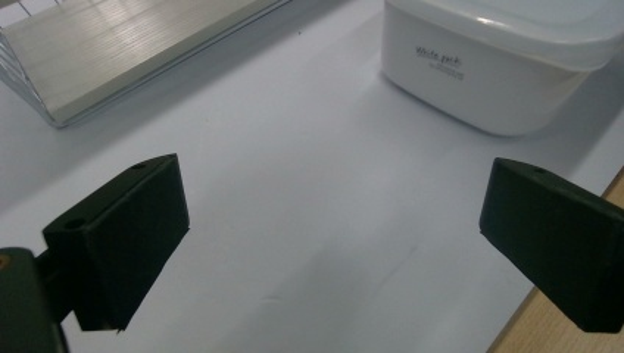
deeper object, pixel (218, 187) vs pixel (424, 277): pixel (218, 187)
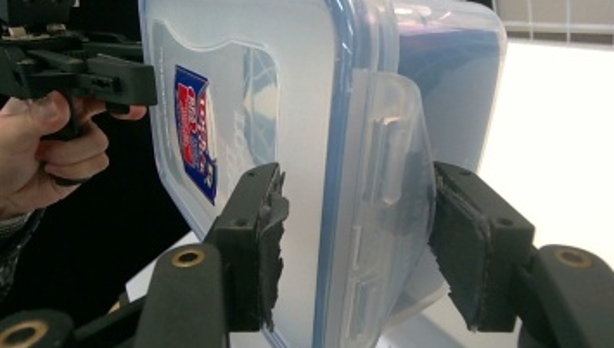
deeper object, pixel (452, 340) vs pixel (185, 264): pixel (452, 340)
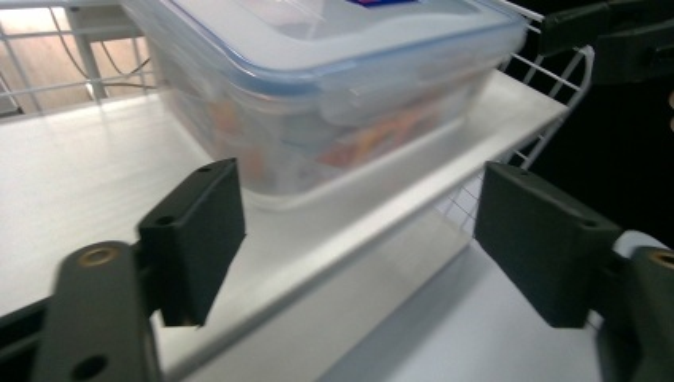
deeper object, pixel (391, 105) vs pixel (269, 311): pixel (391, 105)
